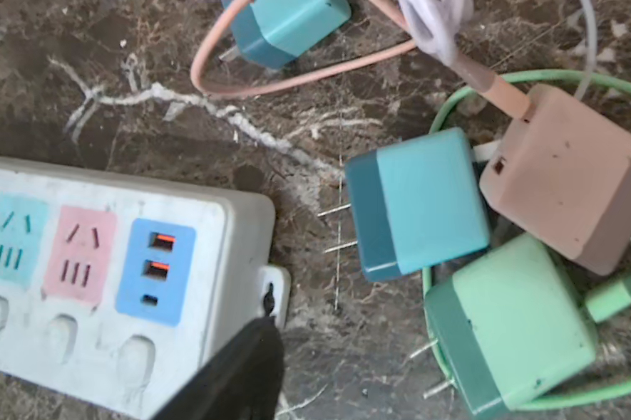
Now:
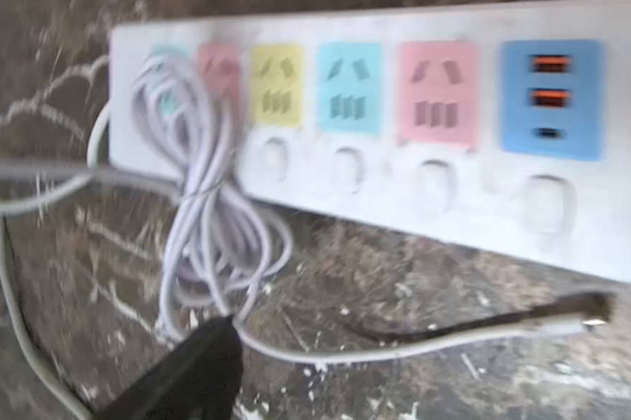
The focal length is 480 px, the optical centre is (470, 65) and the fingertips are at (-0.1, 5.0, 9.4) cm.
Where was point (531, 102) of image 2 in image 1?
[144, 271]
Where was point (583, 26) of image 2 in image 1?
[187, 216]
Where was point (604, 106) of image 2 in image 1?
[187, 282]
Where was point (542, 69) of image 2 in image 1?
[157, 245]
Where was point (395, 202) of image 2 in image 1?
[25, 352]
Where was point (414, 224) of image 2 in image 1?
[37, 374]
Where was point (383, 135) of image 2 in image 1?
[31, 287]
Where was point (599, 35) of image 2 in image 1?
[195, 225]
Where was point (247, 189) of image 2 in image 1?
out of view
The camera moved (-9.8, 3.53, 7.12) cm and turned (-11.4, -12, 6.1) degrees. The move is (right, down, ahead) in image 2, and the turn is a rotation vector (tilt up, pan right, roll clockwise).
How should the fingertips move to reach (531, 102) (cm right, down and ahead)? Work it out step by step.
Match in image 1: (144, 271)
Lens distortion: small
Without the rotation = (144, 271) rotated by (11.4, 12, -6.1) degrees = (303, 174)
Parallax in x = 303 - 531 = -228 px
Pixels from centre = 303 - 470 = -167 px
Depth = (focal length * move right - pixels from centre * move ahead) / parallax = (480 * (-9.8) - (-167) * 7.12) / (-228) = (-4704 - (-1189.04)) / (-228) = -3514.96 / (-228) = 15.4 cm
Right of the camera = (x - centre x) * depth / focal length = (531 - 470) * 15.4 / 480 = 2.0 cm
Down from the camera = (y - centre y) * depth / focal length = (102 - 65) * 15.4 / 480 = 1.2 cm
Offset = (right, down, depth) - fingertips = (2.0, 1.2, 15.4) - (-0.1, 5.0, 9.4) = (2.1, -3.8, 6.0) cm
Between the fingers? no
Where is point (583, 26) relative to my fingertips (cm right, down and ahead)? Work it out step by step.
Match in image 1: (187, 216)
Lens distortion: small
Without the rotation = (187, 216) rotated by (11.4, 12, -6.1) degrees = (328, 128)
Parallax in x = 328 - 583 = -255 px
Pixels from centre = 328 - 470 = -142 px
Depth = (focal length * move right - pixels from centre * move ahead) / parallax = (480 * (-9.8) - (-142) * 7.12) / (-255) = (-4704 - (-1011.04)) / (-255) = -3692.96 / (-255) = 14.5 cm
Right of the camera = (x - centre x) * depth / focal length = (583 - 470) * 14.5 / 480 = 3.4 cm
Down from the camera = (y - centre y) * depth / focal length = (26 - 65) * 14.5 / 480 = -1.2 cm
Offset = (right, down, depth) - fingertips = (3.4, -1.2, 14.5) - (-0.1, 5.0, 9.4) = (3.5, -6.2, 5.1) cm
Between the fingers? no
